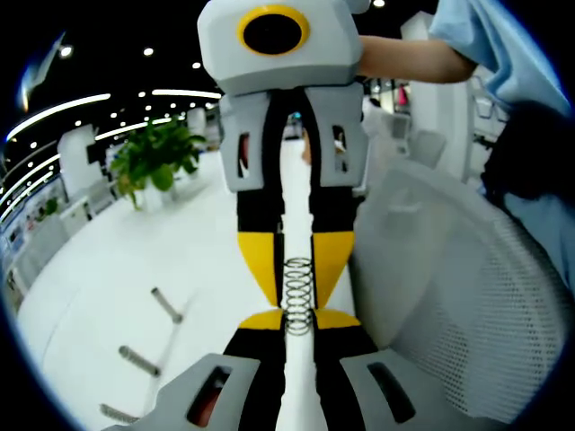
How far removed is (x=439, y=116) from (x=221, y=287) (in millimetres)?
2060

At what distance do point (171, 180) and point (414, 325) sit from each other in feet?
2.079

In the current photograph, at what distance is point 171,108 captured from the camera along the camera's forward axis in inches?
160.04

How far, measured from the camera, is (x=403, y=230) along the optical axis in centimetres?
19.5

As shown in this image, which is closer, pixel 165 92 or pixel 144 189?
pixel 144 189

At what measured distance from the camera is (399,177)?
0.718 ft

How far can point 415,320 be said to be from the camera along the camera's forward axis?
141mm

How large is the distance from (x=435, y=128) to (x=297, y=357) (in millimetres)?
2083

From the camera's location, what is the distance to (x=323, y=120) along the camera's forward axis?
0.292 feet

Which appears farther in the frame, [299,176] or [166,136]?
[299,176]

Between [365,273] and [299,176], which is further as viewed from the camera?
[299,176]

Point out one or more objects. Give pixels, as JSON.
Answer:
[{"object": "spring", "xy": [297, 292]}]

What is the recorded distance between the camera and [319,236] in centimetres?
9.3

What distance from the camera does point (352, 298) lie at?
0.208m

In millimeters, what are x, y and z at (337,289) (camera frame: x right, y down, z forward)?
(55, 87, 223)

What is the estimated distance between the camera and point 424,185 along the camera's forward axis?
178mm

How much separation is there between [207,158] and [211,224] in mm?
1177

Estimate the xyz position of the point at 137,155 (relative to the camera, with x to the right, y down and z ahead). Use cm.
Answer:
(-46.3, -19.2, 40.4)
